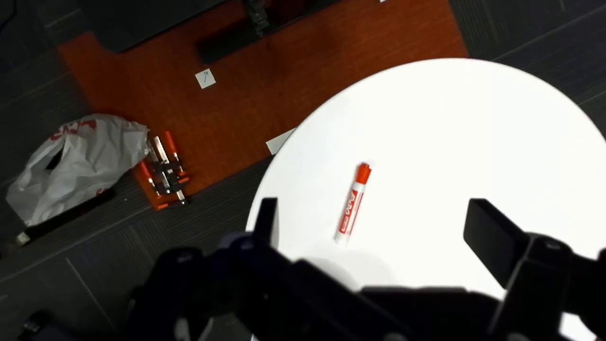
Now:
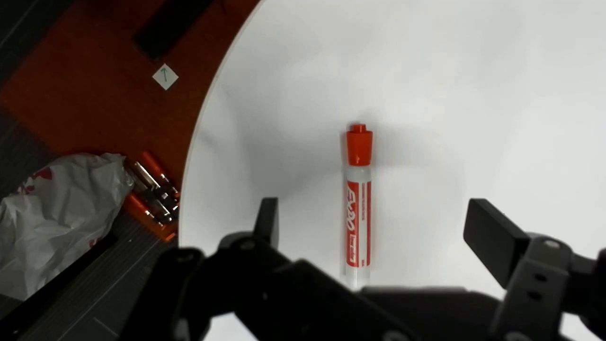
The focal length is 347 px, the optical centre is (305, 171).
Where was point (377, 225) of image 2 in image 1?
[358, 216]
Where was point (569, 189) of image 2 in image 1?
[453, 225]
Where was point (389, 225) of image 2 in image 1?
[364, 218]
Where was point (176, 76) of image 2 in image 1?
[214, 81]
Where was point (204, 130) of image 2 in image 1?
[292, 143]
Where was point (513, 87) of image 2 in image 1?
[439, 168]
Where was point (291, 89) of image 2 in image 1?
[340, 137]
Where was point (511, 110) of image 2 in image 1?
[436, 179]
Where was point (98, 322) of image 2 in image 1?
[69, 262]
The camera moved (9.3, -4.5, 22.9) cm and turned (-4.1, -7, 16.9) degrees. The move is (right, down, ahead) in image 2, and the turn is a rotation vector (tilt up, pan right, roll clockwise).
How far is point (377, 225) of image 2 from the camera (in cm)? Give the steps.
Match in image 1: (358, 216)
Lens distortion: small
With the camera's turn undone = (358, 216) rotated by (4.1, 7, -16.9) degrees = (409, 168)
Shift in y = 168 − 225 = -57 px
Pixels from centre = 168 − 171 = -3 px
Depth = (focal length × move down − pixels from centre × move ahead) / shift = (347 × (-4.5) − (-3) × 22.9) / (-57) = (-1561.5 − (-68.7)) / (-57) = -1492.8 / (-57) = 26.2 cm
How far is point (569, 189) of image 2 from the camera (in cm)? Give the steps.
Match in image 1: (453, 225)
Lens distortion: small
With the camera's turn undone = (453, 225) rotated by (4.1, 7, -16.9) degrees = (511, 148)
Shift in x = 511 − 569 = -58 px
Pixels from centre = 511 − 305 = 206 px
Depth = (focal length × move right − pixels from centre × move ahead) / shift = (347 × 9.3 − 206 × 22.9) / (-58) = (3227.1 − 4717.4) / (-58) = -1490.3 / (-58) = 25.7 cm
